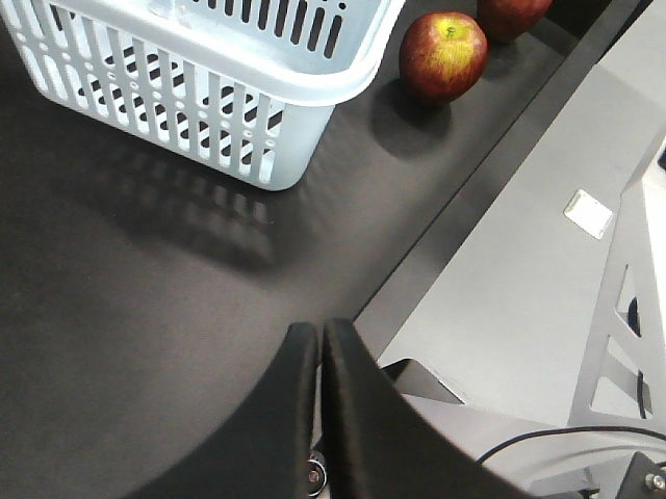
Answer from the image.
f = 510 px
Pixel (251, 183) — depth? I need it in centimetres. 40.1 cm.
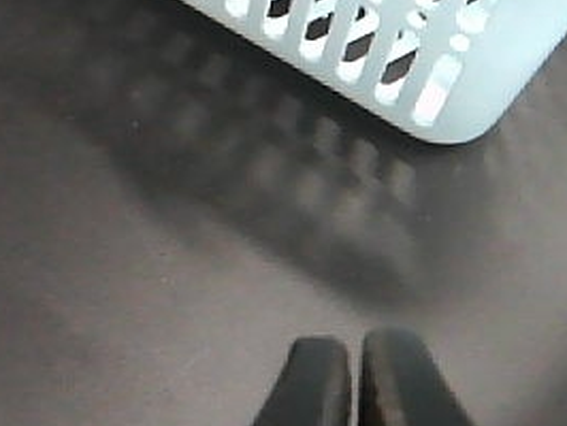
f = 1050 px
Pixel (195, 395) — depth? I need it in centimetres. 34.3 cm.
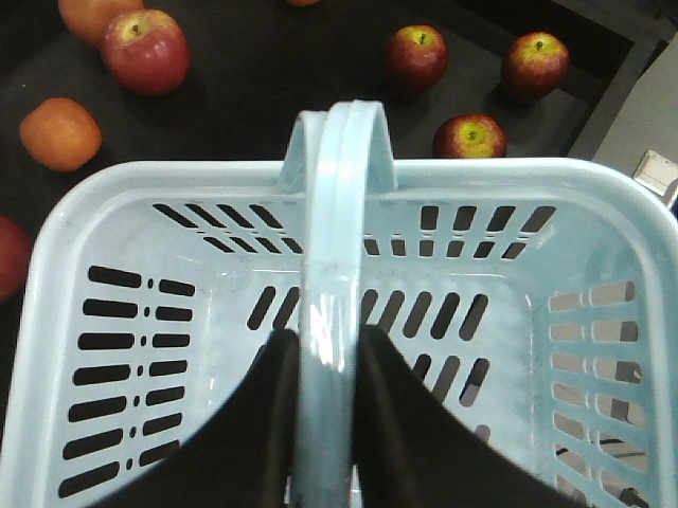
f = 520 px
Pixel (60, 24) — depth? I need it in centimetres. 66.7 cm.
